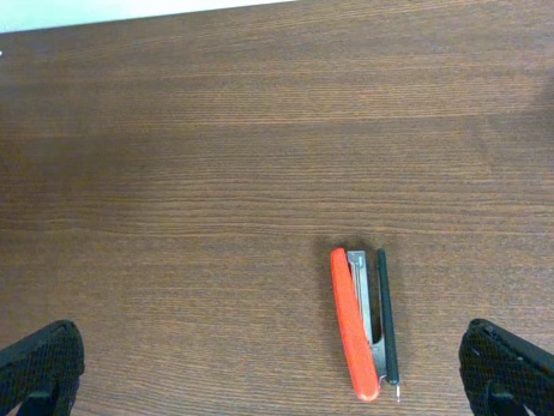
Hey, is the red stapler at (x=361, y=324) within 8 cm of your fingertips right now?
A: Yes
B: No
B
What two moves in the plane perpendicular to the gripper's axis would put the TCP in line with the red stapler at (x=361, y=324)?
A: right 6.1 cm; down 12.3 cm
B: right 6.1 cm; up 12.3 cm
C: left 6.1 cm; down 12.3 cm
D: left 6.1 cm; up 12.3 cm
A
